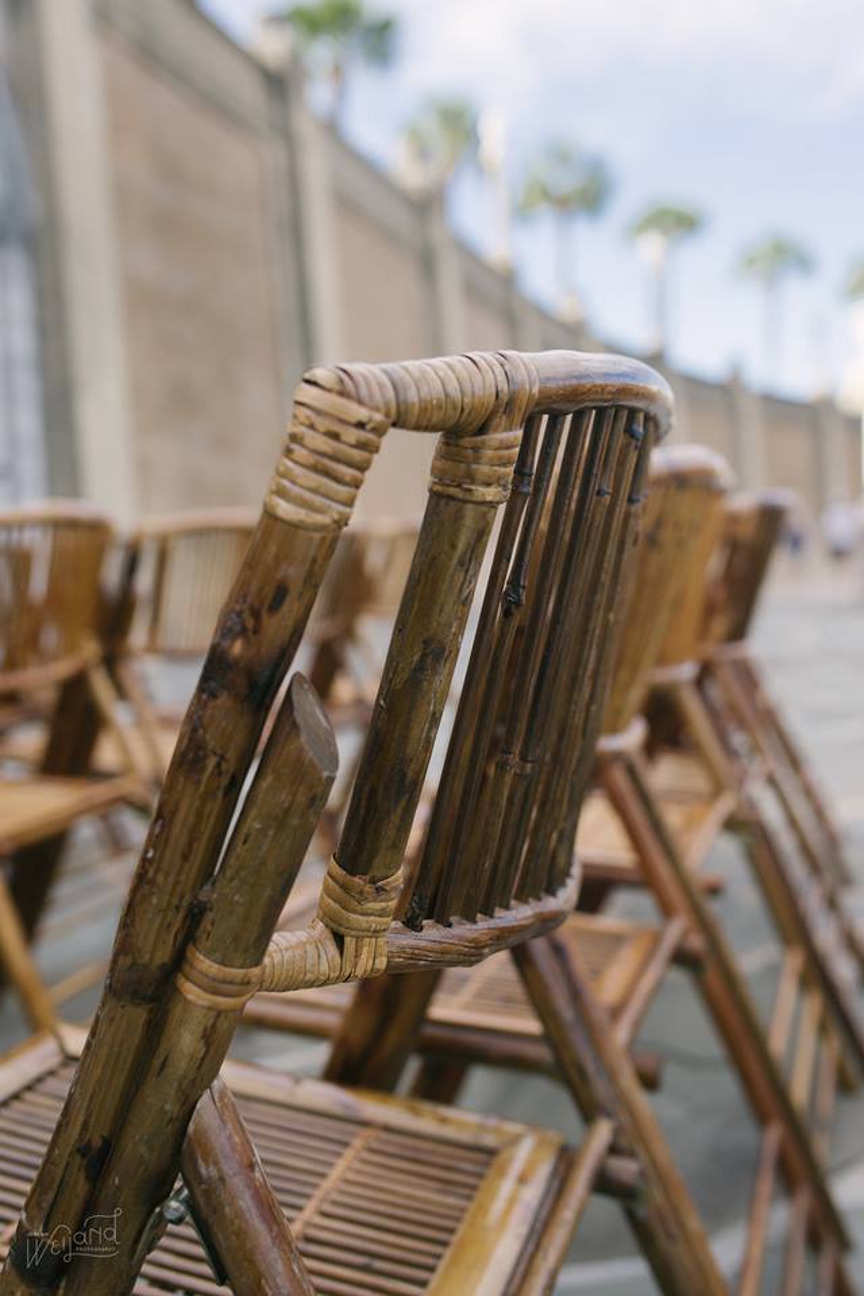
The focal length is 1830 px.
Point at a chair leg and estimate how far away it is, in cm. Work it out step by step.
Location: (718, 982)
Edges: (617, 759), (840, 1241)
Size in the image = √((840 − 617)² + (1241 − 759)²) = 531 px
True size ≈ 50.9 cm
Distance from the camera = focal length × true size / size in the image = 1830 × 50.9 / 531 = 175.4 cm
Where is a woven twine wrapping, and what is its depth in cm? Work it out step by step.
Location: (323, 459)
Edges: (300, 525), (344, 397)
Size in the image = √((344 − 300)² + (525 − 397)²) = 135 px
True size ≈ 6.8 cm
Distance from the camera = focal length × true size / size in the image = 1830 × 6.8 / 135 = 92.2 cm
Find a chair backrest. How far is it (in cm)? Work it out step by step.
Location: (667, 573)
Edges: (618, 732), (699, 446)
Size in the image = √((699 − 618)² + (732 − 446)²) = 297 px
True size ≈ 26.1 cm
Distance from the camera = focal length × true size / size in the image = 1830 × 26.1 / 297 = 160.8 cm
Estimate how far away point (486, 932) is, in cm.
110.5
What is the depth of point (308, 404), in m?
0.912
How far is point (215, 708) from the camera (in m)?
0.932
